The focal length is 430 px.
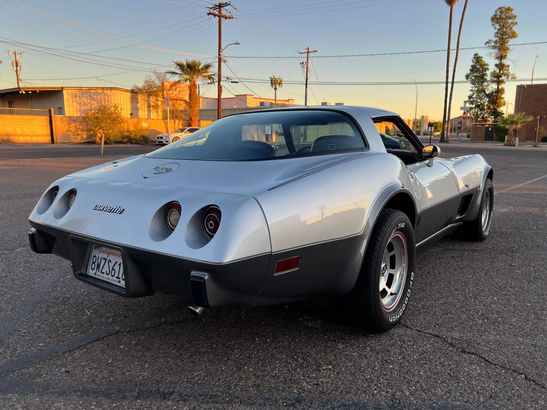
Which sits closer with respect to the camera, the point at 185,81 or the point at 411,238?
the point at 411,238

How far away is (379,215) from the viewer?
8.32 ft

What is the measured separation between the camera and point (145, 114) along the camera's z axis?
135 ft

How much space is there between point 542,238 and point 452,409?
3830mm

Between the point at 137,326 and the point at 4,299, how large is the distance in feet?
3.73

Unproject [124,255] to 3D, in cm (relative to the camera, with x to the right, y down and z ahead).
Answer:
(-72, 25, 209)

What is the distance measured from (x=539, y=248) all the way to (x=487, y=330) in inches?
93.6

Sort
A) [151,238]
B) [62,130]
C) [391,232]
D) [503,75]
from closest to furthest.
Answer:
[151,238], [391,232], [62,130], [503,75]

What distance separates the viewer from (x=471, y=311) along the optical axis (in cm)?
297

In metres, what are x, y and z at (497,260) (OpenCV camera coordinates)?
(2.15, 0.53, 4.15)

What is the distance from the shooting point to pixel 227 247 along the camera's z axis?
5.92 feet

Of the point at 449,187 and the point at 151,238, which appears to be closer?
the point at 151,238

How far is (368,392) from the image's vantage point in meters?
2.04

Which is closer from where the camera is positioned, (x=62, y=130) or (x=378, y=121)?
(x=378, y=121)

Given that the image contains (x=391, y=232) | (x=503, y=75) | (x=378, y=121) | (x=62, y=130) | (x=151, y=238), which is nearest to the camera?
(x=151, y=238)

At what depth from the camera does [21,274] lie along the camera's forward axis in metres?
3.63

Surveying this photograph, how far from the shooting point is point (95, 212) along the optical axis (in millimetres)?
2270

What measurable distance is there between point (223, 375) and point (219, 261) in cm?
73

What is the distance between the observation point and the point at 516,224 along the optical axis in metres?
5.68

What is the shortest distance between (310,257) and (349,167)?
61 cm

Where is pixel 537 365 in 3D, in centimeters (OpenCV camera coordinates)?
(139, 85, 228)

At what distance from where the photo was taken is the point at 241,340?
8.36 ft

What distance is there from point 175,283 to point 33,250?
1.22 meters
